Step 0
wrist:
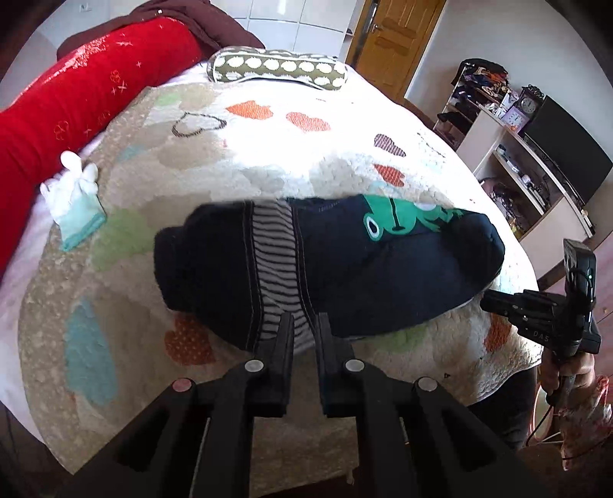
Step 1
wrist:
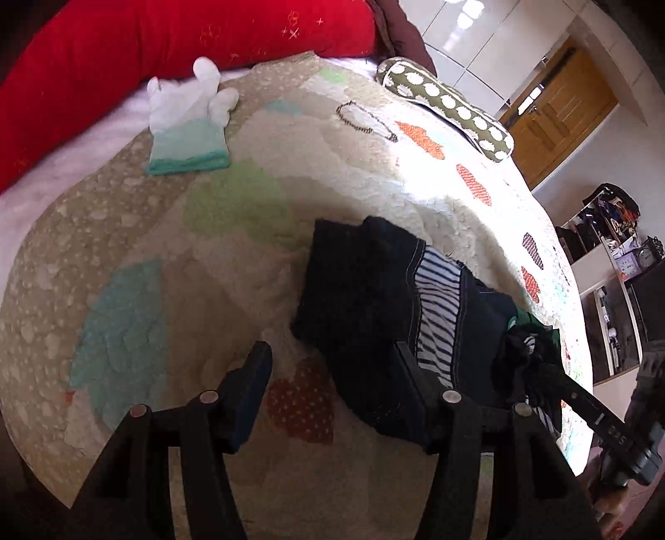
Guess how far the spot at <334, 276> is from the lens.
Approximately 14.7 centimeters.
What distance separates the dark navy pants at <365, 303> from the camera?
14.1 centimeters from the camera.
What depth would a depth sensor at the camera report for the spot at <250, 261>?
Somewhere near 15.4 centimeters.
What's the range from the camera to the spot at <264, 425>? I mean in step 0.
I'd estimate 15.0 centimeters.
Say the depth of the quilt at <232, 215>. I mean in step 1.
16.5 centimeters.
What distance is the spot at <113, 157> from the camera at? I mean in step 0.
Close to 25.8 centimeters.
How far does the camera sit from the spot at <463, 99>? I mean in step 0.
143.0 centimeters.
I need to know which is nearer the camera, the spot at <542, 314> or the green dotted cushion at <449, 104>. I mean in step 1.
Pretty sure it's the spot at <542, 314>.
